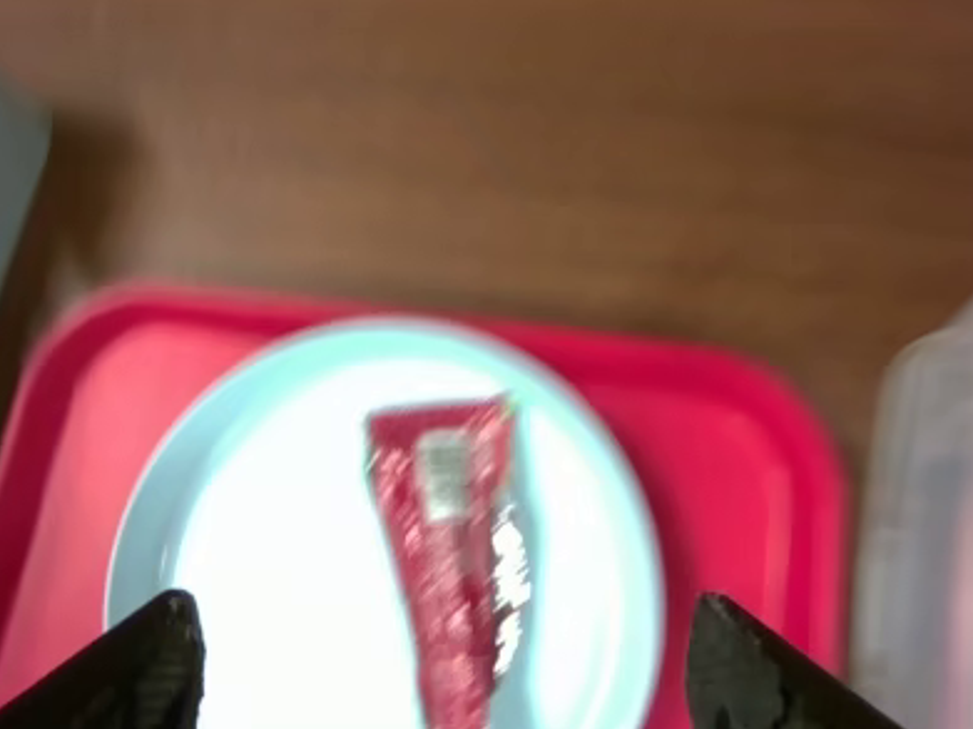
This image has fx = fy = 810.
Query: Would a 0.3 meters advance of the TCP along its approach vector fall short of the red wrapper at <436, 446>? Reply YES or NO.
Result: NO.
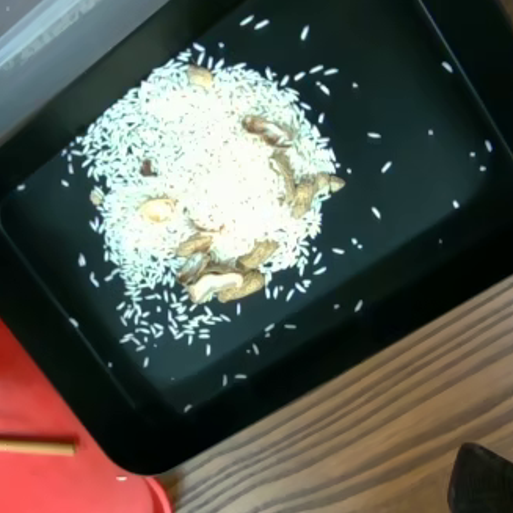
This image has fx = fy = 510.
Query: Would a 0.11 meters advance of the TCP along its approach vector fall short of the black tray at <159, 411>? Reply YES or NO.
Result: YES.
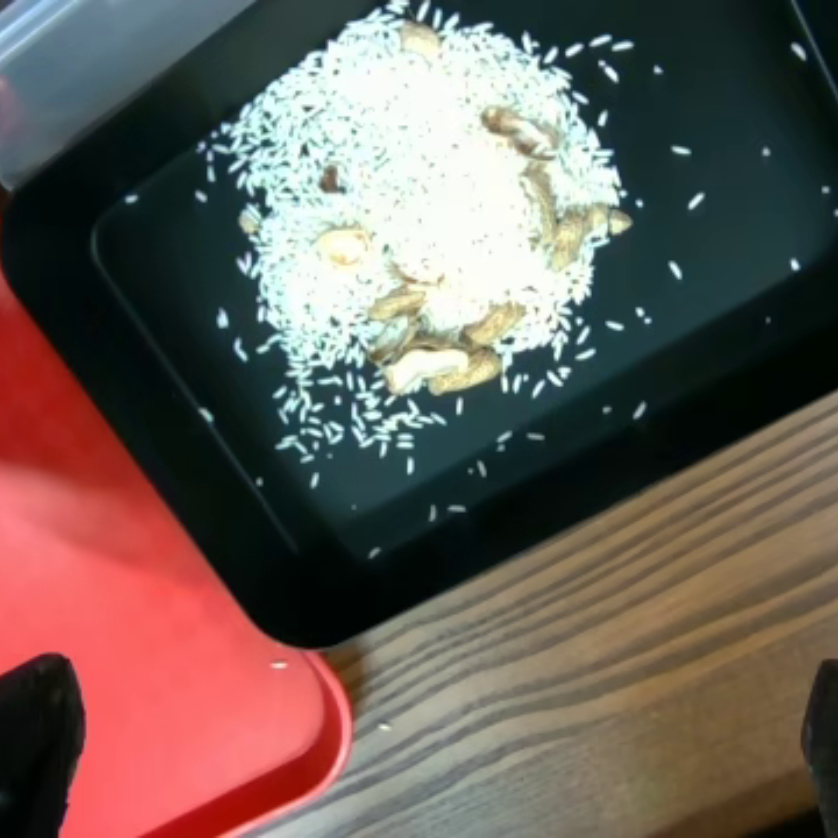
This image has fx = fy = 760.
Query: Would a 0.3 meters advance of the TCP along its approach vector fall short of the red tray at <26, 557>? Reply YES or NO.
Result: NO.
